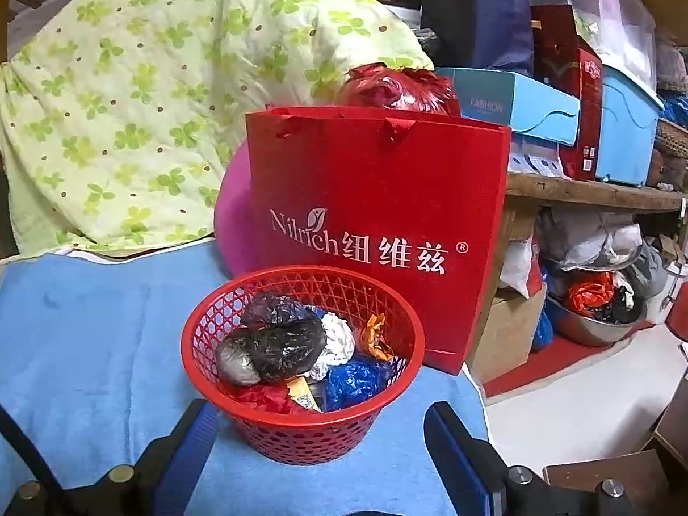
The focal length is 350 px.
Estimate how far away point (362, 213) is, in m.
0.381
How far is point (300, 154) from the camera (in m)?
0.378
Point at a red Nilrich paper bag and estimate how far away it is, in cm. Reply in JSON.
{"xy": [394, 197], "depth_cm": 35.5}
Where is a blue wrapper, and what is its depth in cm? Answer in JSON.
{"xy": [356, 381], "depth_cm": 35.5}
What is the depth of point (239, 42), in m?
0.730
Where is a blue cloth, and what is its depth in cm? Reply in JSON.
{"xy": [75, 351], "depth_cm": 53.3}
